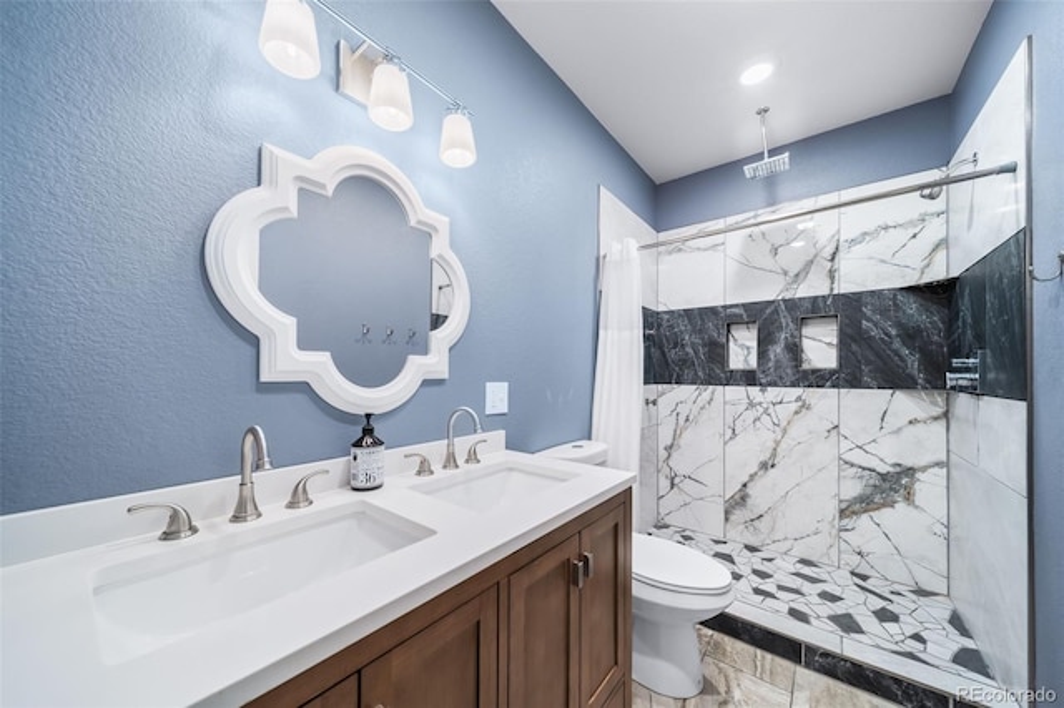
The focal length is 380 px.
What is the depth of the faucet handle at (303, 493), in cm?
91.9
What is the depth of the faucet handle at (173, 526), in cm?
75.7
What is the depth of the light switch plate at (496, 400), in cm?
155.8
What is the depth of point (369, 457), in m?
1.029
